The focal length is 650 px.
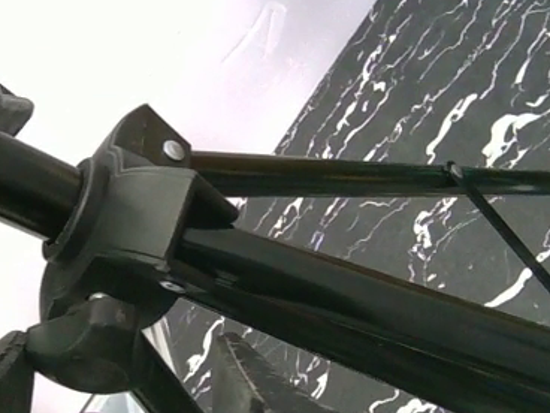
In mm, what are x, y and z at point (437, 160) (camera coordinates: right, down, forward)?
(115, -32, 510)

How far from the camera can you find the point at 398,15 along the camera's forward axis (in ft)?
2.083

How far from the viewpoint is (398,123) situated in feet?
1.854

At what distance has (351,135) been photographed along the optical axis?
61.2 centimetres

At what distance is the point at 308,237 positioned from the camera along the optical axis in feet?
1.949

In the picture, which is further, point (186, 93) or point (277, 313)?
point (186, 93)

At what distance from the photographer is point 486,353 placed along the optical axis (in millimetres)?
116

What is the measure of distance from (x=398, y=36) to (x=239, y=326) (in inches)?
11.74

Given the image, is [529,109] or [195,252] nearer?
[195,252]

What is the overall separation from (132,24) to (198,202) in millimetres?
556

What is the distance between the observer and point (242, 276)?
0.122m

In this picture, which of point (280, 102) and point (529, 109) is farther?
point (280, 102)

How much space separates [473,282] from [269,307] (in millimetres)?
336

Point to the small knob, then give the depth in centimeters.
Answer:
[87, 337], 11.5 centimeters

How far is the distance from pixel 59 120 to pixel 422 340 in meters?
0.592

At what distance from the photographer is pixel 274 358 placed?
0.554m

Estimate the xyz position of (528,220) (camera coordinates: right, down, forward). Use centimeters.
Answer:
(14.9, 1.0, 42.5)

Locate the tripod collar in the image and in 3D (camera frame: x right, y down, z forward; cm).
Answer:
(132, 210), at (-2.8, 0.1, 12.4)

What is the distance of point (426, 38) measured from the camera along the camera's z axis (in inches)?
23.07
